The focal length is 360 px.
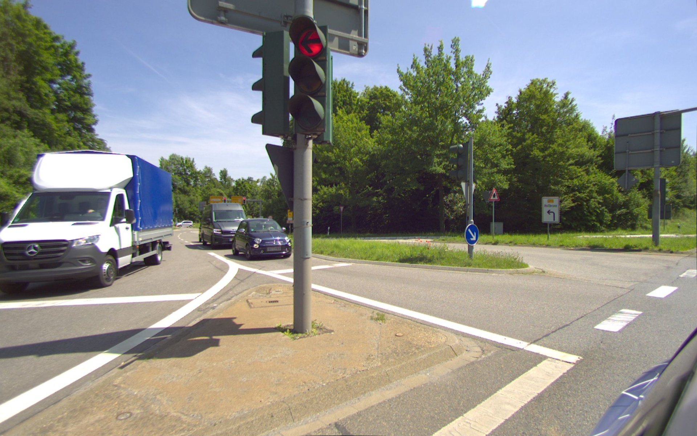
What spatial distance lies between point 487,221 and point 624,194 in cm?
1245

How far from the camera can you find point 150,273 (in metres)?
9.91

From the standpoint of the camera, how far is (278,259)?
40.8ft

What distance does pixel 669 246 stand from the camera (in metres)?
14.4

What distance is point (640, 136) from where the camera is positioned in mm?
15890

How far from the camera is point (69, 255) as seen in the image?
7102 mm

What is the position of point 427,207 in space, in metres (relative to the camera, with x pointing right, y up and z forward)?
(9.42, 0.67, 40.53)

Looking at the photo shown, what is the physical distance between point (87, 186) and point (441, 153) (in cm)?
2553

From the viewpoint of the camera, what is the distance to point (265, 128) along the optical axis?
13.1 ft

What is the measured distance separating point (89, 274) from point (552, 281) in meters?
9.70

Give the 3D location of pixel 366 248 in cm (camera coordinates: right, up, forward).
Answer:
(87, -124, 1354)

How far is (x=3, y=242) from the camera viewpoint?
6808 mm

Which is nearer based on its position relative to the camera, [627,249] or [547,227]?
[627,249]

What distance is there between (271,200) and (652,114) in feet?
195

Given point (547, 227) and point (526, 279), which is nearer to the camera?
point (526, 279)

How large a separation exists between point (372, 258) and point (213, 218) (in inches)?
435

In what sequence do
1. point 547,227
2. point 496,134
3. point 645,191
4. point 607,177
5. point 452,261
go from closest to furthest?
point 452,261, point 496,134, point 547,227, point 607,177, point 645,191

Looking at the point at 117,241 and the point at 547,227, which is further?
the point at 547,227

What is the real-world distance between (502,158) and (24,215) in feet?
95.0

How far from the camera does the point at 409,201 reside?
3967cm

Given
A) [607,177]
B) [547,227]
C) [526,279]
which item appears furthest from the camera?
[607,177]

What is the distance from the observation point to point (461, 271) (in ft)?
30.4

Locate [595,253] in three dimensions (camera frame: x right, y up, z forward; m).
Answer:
(9.41, -1.42, 13.47)
